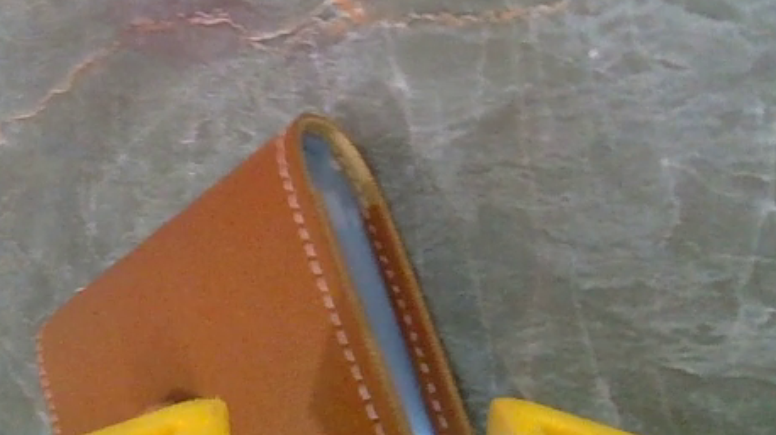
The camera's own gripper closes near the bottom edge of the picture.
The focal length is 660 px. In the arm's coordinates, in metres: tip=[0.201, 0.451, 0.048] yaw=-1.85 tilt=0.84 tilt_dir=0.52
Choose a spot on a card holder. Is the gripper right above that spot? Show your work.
Card holder: pixel (273, 302)
Where the gripper would land: (392, 419)
Gap right in the image ≈ -0.023 m
Gap up in the image ≈ 0.016 m
Image right, in the arm's axes = (cos(yaw), sin(yaw)) = (cos(-1.85), sin(-1.85)) = (-0.276, -0.961)
Image up, in the arm's axes = (-sin(yaw), cos(yaw)) = (0.961, -0.276)
Move = gap right × image right + gap up × image up = -0.023 × (-0.276, -0.961) + 0.016 × (0.961, -0.276) = (0.022, 0.018) m
New position = tip + move = (0.201, 0.451) + (0.022, 0.018) = (0.223, 0.469) m
Length of the move = √(0.022² + 0.018²) = 0.028 m
Lined up (within 0.02 m)? 0.028 ≥ 0.02, so no
